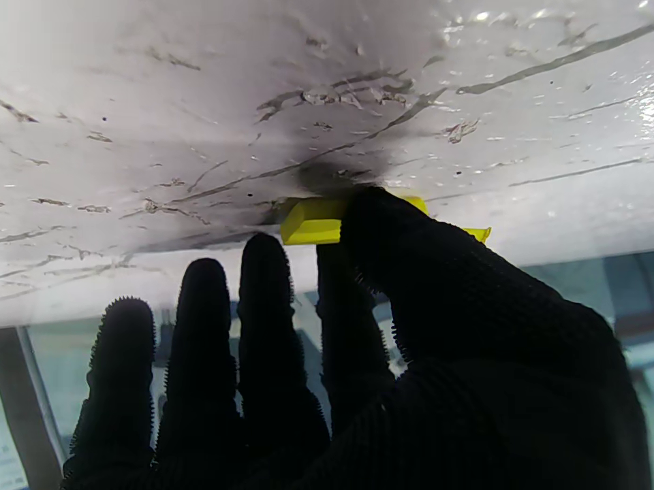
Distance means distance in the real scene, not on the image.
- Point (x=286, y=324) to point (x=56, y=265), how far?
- 3.0 in
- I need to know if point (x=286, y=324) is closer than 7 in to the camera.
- Yes
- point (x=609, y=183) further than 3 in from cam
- Yes
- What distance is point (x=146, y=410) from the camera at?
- 3.8 in
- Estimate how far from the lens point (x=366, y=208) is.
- 3.0 in
